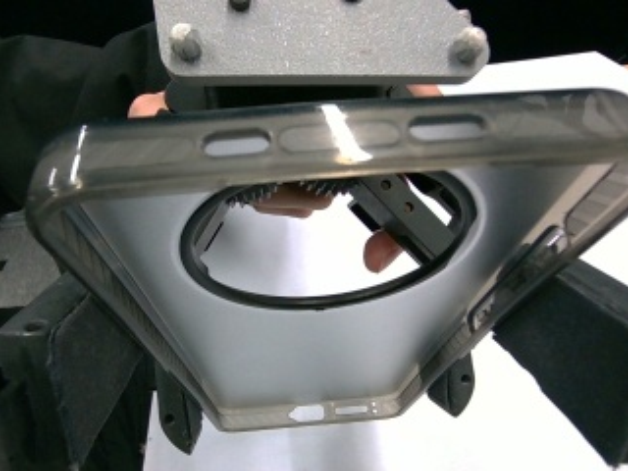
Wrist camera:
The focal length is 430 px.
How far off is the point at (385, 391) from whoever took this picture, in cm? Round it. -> Somewhere near 14 centimetres.
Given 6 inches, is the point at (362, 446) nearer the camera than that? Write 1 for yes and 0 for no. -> 0
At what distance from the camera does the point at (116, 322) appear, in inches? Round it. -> It's roughly 3 inches from the lens.
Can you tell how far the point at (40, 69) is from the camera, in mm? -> I'd estimate 256 millimetres.
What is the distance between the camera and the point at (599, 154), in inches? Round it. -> 2 inches or so.
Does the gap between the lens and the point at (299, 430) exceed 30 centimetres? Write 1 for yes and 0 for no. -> 0
